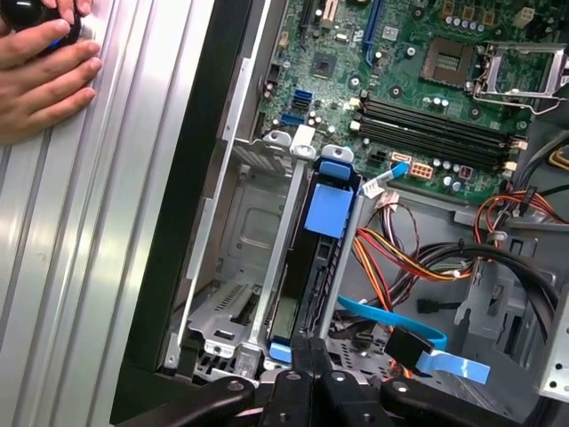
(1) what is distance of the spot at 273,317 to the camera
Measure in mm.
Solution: 201
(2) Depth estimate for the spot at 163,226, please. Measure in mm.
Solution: 183
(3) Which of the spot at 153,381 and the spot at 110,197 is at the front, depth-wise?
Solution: spot at 153,381
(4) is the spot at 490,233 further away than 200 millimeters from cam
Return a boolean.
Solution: true
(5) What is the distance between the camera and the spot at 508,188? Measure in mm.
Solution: 308
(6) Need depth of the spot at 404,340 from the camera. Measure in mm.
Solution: 143
